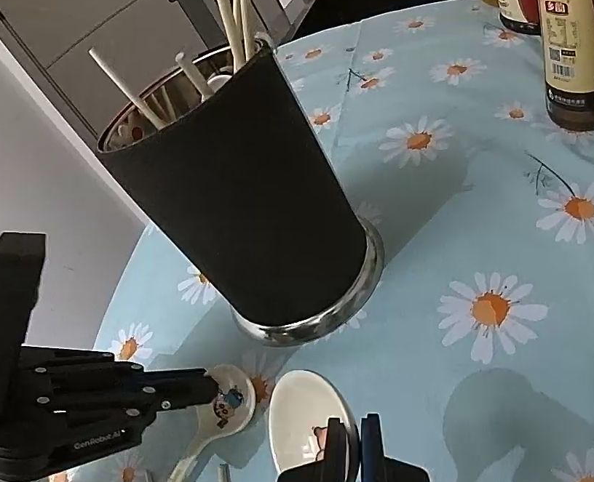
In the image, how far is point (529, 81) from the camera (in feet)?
1.222

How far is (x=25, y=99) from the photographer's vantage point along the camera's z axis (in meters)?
1.413

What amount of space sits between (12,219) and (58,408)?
1.455 meters

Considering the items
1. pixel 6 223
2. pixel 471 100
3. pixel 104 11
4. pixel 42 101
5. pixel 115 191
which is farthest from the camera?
pixel 115 191

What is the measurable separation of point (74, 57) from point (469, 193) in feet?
4.920

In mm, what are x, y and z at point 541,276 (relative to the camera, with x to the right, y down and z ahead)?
(143, 17, 236)

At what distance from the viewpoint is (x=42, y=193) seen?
1471 mm

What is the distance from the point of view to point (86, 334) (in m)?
1.565

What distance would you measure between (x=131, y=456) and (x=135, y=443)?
0.109 m

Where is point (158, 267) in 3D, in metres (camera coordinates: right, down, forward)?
(-0.136, 0.022, 0.425)

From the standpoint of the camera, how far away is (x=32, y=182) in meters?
1.430

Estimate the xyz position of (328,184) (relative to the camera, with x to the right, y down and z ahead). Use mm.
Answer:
(18, -33, 257)

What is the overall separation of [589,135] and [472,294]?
0.179 m

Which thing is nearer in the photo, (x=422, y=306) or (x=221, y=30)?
(x=422, y=306)

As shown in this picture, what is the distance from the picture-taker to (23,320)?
0.170 metres

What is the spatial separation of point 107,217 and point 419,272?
170.2 centimetres

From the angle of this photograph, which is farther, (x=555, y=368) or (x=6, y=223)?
(x=6, y=223)

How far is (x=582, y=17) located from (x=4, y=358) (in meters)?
0.393

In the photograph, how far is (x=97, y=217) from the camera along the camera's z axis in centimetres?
169.6

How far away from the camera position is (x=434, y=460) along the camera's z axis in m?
0.195

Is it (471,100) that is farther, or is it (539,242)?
(471,100)

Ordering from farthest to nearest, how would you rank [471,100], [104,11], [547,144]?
[104,11]
[471,100]
[547,144]

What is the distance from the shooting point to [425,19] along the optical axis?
0.572 meters
